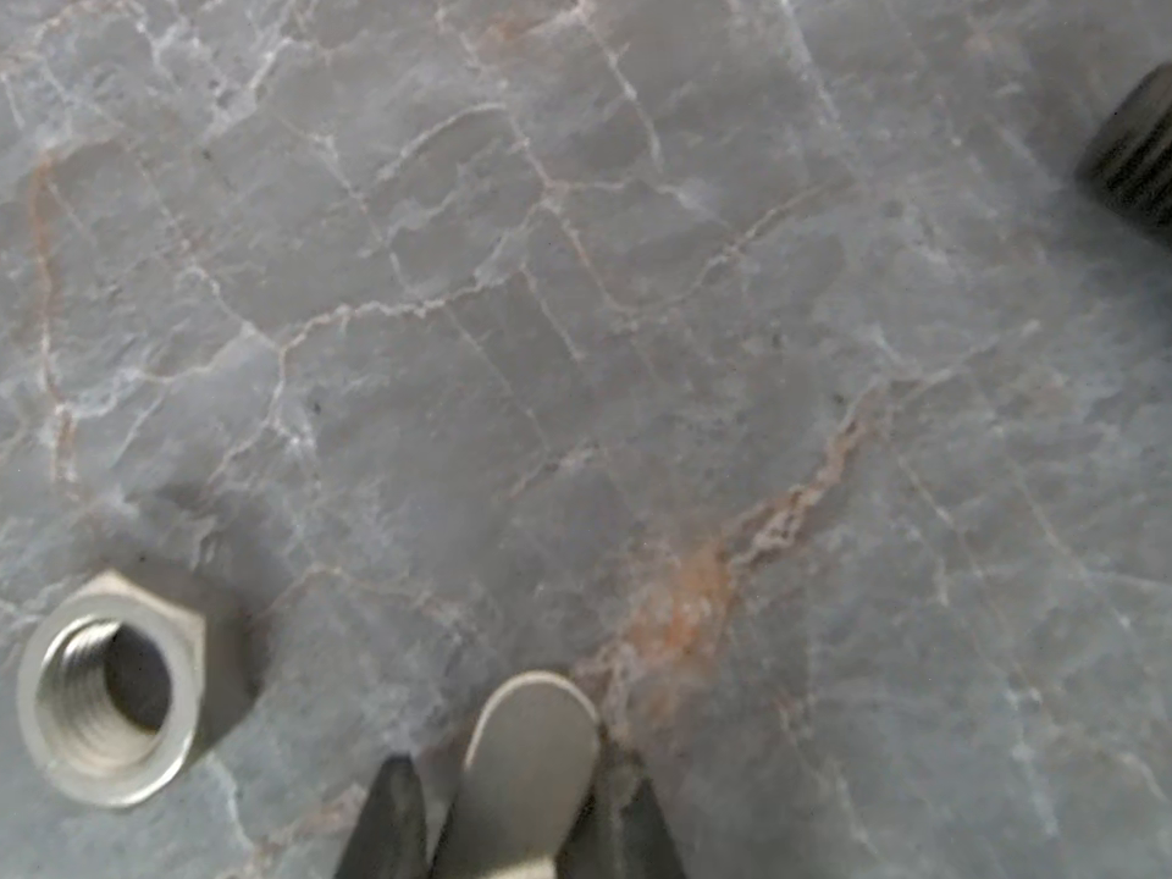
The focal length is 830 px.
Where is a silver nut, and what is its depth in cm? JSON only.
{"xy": [131, 691], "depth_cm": 10.5}
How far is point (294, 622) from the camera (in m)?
0.107
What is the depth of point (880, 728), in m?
0.097
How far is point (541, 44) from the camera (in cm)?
10.8
